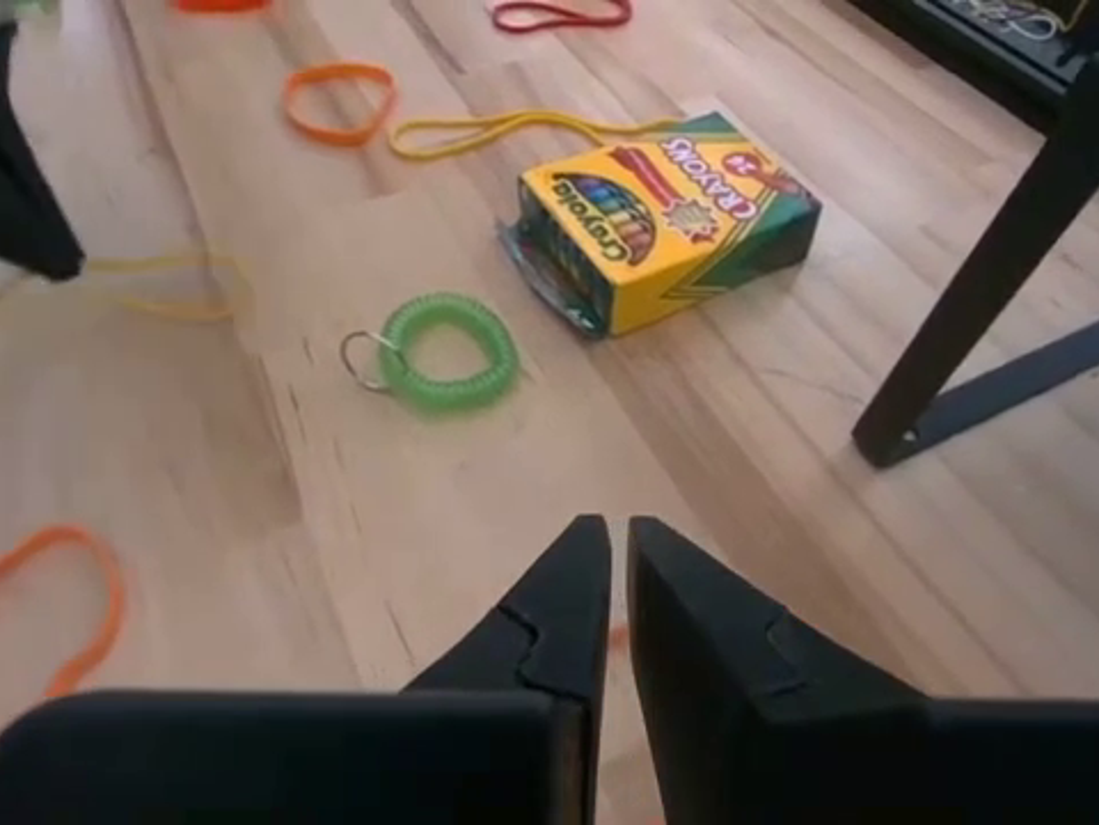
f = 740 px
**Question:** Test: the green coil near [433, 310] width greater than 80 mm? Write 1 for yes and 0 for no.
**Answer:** 0

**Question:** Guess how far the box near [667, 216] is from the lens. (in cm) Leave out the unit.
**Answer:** 27.9

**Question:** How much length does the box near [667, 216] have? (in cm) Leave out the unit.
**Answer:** 11.1

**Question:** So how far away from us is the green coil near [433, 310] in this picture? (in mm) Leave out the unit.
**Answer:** 276

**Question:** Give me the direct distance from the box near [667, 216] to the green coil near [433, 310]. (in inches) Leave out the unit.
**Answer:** 3.7

